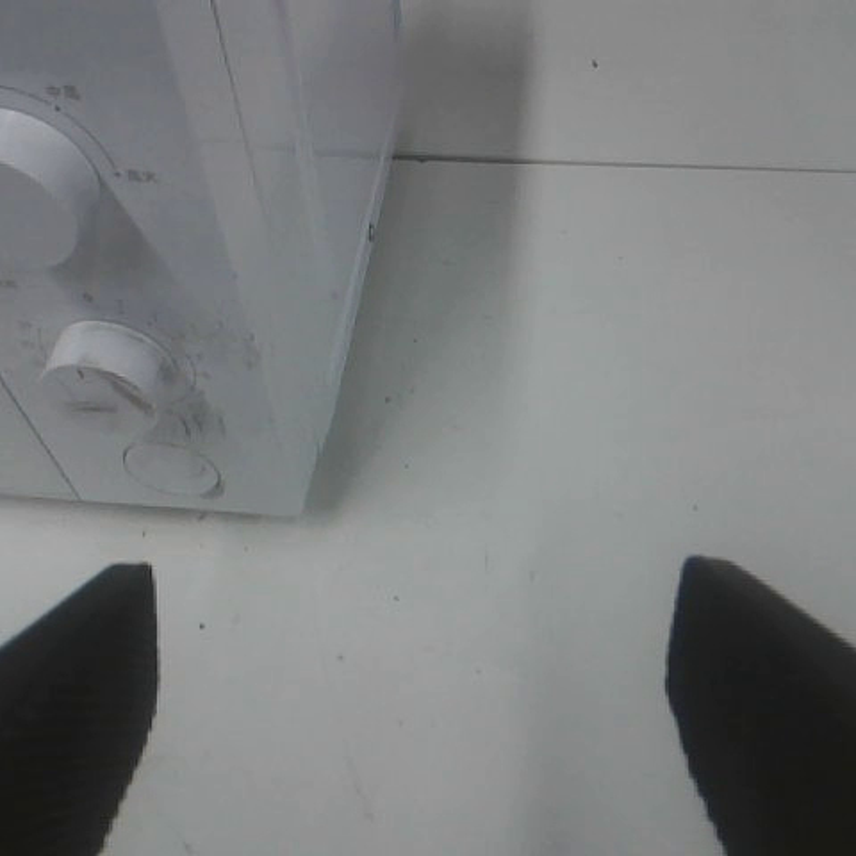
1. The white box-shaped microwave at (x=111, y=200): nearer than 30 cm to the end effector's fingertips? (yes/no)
yes
